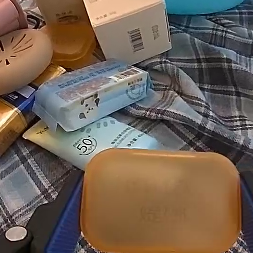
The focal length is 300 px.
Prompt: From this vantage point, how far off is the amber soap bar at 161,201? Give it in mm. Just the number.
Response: 105

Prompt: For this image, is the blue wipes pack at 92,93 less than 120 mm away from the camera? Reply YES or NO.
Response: NO

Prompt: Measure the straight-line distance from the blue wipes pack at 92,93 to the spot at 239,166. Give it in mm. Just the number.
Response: 111

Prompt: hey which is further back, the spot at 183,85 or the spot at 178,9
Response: spot at 178,9

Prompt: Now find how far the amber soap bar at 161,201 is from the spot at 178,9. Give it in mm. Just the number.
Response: 236

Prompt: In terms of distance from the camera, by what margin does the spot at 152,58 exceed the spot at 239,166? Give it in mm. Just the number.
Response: 59

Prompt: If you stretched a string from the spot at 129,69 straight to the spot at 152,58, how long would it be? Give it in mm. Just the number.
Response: 42

